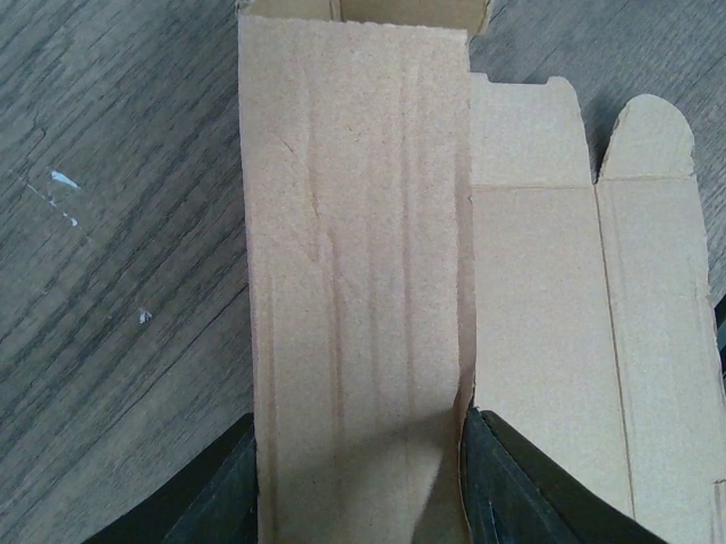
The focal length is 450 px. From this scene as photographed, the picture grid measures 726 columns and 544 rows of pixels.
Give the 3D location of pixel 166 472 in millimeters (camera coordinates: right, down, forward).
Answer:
(-84, 82, 185)

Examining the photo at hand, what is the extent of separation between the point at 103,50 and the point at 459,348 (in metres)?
0.19

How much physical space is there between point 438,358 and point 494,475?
2.3 centimetres

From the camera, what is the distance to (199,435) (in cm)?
18.6

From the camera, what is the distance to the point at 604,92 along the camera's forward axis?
21.1 cm

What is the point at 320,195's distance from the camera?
0.09 meters

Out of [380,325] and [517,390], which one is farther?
[517,390]

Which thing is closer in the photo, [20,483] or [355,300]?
[355,300]

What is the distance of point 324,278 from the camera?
0.09 m

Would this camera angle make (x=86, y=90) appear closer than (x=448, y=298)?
No

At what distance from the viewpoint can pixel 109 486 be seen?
18.2cm

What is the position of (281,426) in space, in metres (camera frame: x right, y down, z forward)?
(-0.016, 0.028, 0.082)

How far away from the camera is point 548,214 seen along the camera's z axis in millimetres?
196

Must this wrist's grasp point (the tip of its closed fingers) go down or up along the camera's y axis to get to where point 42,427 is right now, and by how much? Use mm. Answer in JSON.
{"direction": "down", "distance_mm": 27}

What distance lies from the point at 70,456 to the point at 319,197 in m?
0.17

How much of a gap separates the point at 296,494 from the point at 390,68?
8.5 cm

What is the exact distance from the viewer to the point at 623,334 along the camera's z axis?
200 mm

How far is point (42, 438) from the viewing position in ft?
0.58

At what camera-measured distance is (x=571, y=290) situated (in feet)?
0.64

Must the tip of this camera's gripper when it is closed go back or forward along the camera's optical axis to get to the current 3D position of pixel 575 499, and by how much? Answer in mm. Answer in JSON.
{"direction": "back", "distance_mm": 37}

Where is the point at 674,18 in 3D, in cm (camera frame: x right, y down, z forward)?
(15.0, -12.6, 21.5)

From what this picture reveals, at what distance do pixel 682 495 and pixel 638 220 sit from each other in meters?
0.13

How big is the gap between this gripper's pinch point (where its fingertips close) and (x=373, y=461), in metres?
0.01

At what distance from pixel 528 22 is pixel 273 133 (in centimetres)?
17.6

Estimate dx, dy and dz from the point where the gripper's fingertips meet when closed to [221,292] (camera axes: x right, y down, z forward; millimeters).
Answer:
(-62, -27, 92)
